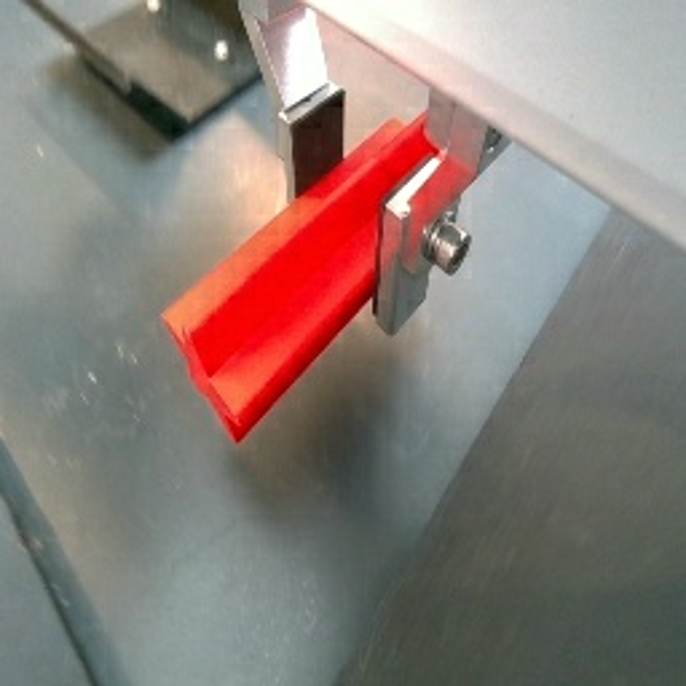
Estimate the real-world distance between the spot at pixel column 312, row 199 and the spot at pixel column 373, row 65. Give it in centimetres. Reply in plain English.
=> The spot at pixel column 373, row 65 lies at a distance from the spot at pixel column 312, row 199 of about 17.7 cm.
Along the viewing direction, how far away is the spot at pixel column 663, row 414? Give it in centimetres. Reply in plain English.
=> In camera coordinates, the spot at pixel column 663, row 414 has a depth of 10.9 cm.
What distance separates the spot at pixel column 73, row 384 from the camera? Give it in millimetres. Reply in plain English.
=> The spot at pixel column 73, row 384 has a depth from the camera of 172 mm.
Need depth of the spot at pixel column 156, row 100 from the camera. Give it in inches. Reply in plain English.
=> The distance between the lens and the spot at pixel column 156, row 100 is 8.8 in.
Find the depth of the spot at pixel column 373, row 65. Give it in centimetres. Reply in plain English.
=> Relative to the camera, the spot at pixel column 373, row 65 sits at a depth of 28.2 cm.
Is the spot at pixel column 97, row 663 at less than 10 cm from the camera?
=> nope
